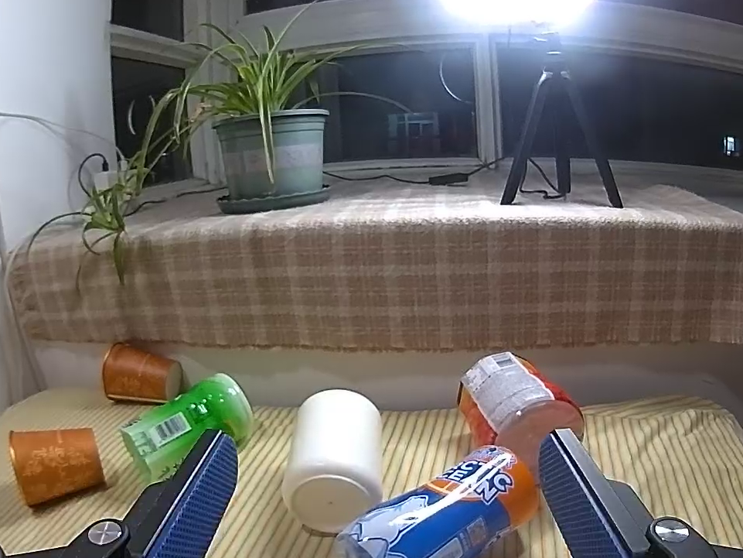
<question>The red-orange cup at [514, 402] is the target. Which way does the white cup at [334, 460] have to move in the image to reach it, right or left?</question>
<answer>Right.</answer>
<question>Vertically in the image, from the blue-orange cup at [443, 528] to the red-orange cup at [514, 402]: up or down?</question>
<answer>Up.</answer>
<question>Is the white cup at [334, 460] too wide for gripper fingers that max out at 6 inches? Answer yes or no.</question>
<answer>No.</answer>
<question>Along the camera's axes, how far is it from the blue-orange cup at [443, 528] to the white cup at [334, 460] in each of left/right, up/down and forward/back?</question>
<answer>2.7 inches to the left; 1.0 inches up; 2.1 inches forward.</answer>
